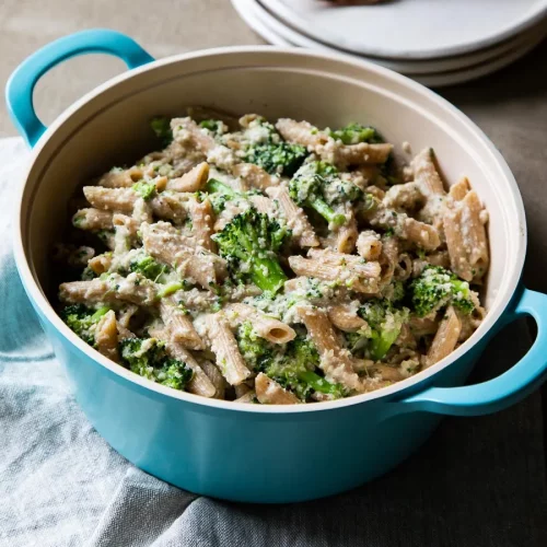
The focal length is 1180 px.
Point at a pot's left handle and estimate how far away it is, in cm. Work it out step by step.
Position in the image: (56, 57)
Opposite edges: (8, 106), (124, 34)
Apparent span = √((124 − 8)² + (106 − 34)²) = 137 px
Physical span ≈ 7.0 cm
Distance = focal length × physical span ÷ apparent span = 1180 × 7.0 ÷ 137 = 60.3 cm
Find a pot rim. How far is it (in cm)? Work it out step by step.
Position in the image: (232, 405)
Opposite edges: (13, 239), (525, 243)
Apparent span = √((525 − 13)² + (243 − 239)²) = 512 px
Physical span ≈ 22.9 cm
Distance = focal length × physical span ÷ apparent span = 1180 × 22.9 ÷ 512 = 52.8 cm
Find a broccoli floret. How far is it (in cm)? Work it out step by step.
Position in the image: (286, 362)
Opposite edges: (235, 334), (342, 395)
Apparent span = √((342 − 235)² + (395 − 334)²) = 123 px
Physical span ≈ 5.7 cm
Distance = focal length × physical span ÷ apparent span = 1180 × 5.7 ÷ 123 = 54.7 cm
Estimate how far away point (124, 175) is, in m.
0.617
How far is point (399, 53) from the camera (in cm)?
73.5
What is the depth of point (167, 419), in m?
0.525
